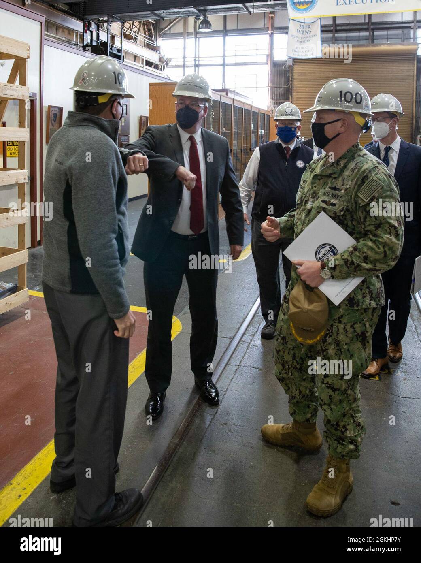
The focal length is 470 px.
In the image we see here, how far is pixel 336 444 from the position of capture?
2.46 meters

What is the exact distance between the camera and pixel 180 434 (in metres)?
3.06

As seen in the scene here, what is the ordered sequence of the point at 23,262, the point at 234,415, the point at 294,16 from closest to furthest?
the point at 234,415 < the point at 23,262 < the point at 294,16

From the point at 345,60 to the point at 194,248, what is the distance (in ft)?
27.7

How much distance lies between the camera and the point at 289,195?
4.47 m

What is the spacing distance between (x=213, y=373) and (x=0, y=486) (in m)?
1.87

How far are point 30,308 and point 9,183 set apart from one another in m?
1.48

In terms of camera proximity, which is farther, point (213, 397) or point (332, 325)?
point (213, 397)

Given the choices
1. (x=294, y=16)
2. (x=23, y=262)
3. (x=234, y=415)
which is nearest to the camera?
(x=234, y=415)

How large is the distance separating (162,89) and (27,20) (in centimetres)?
234

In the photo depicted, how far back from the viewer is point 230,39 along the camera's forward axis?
21.6 meters

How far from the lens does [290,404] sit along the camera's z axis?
2826 mm

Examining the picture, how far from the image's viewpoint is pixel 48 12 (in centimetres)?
1062

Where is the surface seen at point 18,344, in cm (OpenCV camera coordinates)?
(-178, 58, 436)

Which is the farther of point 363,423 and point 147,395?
point 147,395

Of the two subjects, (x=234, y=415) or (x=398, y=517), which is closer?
(x=398, y=517)

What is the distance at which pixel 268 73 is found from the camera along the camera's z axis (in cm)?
2094

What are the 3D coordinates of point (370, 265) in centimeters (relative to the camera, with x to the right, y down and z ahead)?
(74, -7, 218)

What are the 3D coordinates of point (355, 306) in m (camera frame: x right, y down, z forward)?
(0.71, 0.12, 2.30)

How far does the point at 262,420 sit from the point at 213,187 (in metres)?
1.66

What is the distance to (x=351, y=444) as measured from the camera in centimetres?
243

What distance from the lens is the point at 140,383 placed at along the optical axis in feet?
12.3

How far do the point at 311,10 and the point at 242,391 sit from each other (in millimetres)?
5558
